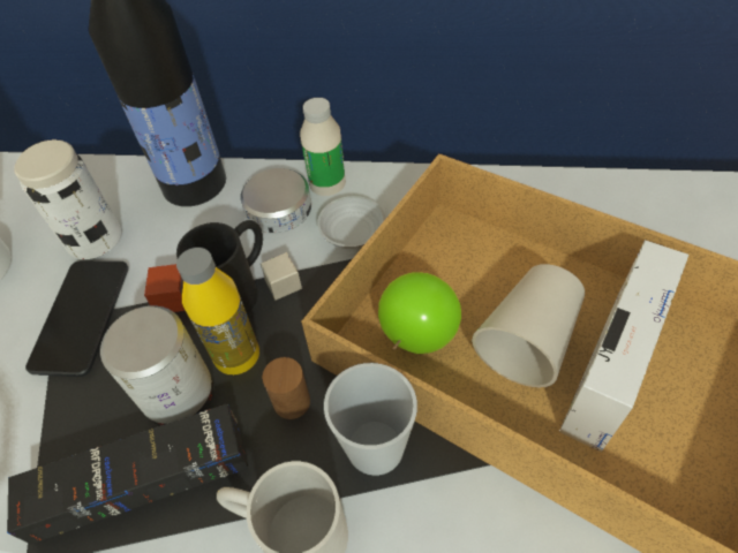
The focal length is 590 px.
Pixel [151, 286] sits 0.624 m from the camera.
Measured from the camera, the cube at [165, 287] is 0.623 m away.
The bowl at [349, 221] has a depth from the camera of 0.717 m.
